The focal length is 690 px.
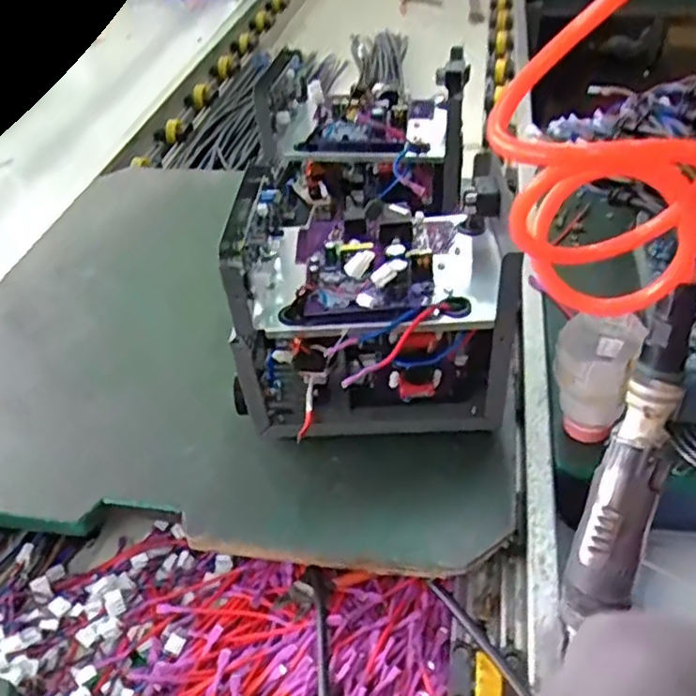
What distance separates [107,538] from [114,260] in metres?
0.36

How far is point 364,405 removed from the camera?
0.61m

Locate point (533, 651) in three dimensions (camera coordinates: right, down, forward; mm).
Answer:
(126, 207, 472)

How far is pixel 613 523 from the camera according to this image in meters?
0.41

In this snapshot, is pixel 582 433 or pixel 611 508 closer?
pixel 611 508

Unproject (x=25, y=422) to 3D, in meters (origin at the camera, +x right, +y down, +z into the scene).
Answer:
(-0.294, 0.068, 0.632)

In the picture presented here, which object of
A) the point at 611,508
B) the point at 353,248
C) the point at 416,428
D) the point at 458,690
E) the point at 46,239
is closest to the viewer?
the point at 611,508

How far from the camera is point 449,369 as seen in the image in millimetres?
585

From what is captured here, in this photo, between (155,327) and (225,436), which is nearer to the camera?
(225,436)

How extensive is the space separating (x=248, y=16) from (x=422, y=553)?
1469mm

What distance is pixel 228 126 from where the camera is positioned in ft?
4.01

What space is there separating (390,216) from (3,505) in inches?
15.62

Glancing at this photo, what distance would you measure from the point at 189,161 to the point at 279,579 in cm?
75.0

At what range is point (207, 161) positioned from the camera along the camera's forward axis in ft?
3.64

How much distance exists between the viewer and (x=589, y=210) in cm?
86.6

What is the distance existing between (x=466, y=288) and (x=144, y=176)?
0.66 m

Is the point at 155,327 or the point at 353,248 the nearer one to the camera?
the point at 353,248

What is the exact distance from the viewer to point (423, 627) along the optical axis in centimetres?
53.6

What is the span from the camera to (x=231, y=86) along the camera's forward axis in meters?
1.37

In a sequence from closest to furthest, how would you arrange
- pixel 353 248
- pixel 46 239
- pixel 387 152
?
1. pixel 353 248
2. pixel 387 152
3. pixel 46 239

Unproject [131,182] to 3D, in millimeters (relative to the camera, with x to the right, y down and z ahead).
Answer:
(-319, -244, 1023)

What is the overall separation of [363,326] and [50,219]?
0.63m

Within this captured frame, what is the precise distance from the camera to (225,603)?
561mm
